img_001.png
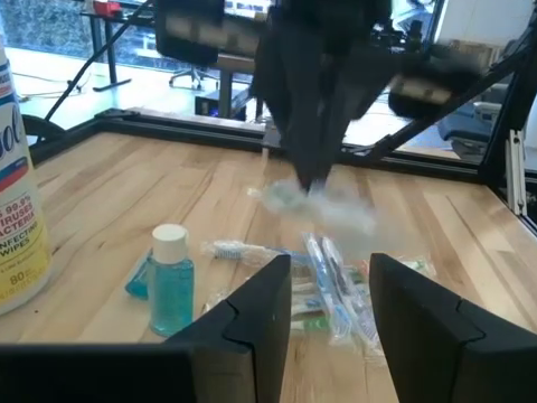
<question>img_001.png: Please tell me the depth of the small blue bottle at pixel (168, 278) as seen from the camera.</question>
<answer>26.6 cm</answer>
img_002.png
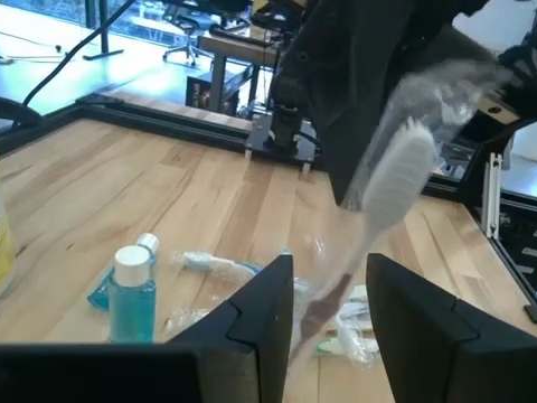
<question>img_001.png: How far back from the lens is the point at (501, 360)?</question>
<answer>4.6 cm</answer>
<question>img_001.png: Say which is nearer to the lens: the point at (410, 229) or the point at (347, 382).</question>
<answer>the point at (347, 382)</answer>
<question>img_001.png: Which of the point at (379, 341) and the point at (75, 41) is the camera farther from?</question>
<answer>the point at (75, 41)</answer>
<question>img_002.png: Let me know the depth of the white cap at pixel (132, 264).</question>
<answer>25.6 cm</answer>
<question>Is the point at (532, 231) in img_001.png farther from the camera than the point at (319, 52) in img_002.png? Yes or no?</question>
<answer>yes</answer>
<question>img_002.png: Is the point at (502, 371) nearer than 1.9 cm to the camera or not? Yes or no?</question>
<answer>no</answer>
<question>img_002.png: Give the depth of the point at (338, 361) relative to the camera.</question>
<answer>31.6 cm</answer>
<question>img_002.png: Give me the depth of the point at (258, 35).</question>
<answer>202.6 cm</answer>
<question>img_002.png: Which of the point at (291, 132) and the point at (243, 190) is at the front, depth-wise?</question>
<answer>the point at (243, 190)</answer>
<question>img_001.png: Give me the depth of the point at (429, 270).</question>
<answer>39.0 cm</answer>
